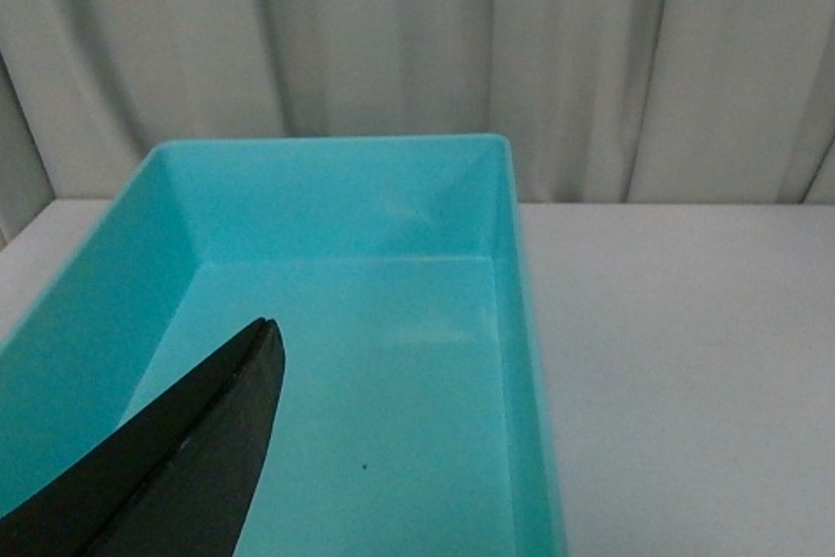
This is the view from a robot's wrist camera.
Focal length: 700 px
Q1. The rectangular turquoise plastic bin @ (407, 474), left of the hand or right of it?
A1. Compared with the jaws, the rectangular turquoise plastic bin is off to the left.

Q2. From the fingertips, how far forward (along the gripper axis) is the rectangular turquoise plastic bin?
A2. The approach depth from the fingertips to the rectangular turquoise plastic bin is about 15.9 cm.

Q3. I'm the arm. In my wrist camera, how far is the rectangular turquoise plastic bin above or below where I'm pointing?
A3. In end-effector coordinates, the vertical delta from the gripper's pointing axis to the rectangular turquoise plastic bin is 24.5 cm down.

